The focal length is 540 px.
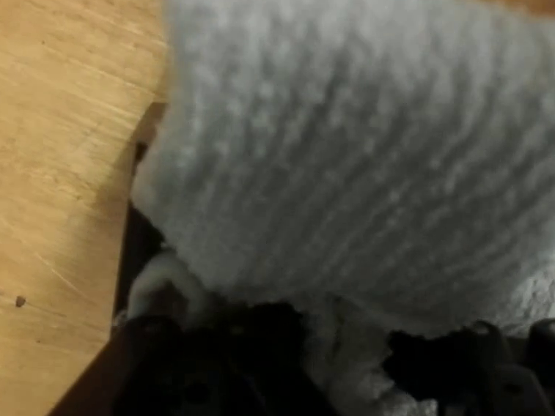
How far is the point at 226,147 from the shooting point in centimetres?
12.0

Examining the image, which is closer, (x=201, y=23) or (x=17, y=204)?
(x=201, y=23)

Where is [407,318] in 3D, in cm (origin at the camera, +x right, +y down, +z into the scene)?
(3.4, 3.0, 14.6)

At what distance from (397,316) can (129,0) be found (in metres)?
0.179

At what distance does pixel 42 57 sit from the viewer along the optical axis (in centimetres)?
23.5

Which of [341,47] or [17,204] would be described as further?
[17,204]

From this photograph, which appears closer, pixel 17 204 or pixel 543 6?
pixel 17 204

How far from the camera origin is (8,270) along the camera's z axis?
0.842 ft

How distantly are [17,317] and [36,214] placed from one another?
56 mm

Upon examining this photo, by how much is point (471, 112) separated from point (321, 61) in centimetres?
3.3

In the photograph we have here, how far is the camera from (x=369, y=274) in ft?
0.459

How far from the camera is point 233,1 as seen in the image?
11.2 centimetres

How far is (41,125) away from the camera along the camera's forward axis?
24.2cm

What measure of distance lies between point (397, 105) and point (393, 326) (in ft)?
0.173

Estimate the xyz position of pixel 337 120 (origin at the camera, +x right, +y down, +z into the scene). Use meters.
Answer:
(0.012, -0.018, 0.116)

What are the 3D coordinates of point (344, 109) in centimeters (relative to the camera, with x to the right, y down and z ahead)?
(1.4, -2.1, 11.5)

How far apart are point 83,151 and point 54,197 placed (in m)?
0.027

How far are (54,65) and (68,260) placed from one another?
0.094 m

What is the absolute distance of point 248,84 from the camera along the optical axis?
113mm

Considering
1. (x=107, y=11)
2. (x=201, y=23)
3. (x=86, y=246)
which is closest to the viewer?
(x=201, y=23)

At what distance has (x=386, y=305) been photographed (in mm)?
145

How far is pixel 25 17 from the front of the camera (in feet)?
0.753

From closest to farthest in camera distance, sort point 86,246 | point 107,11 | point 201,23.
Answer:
point 201,23 < point 107,11 < point 86,246
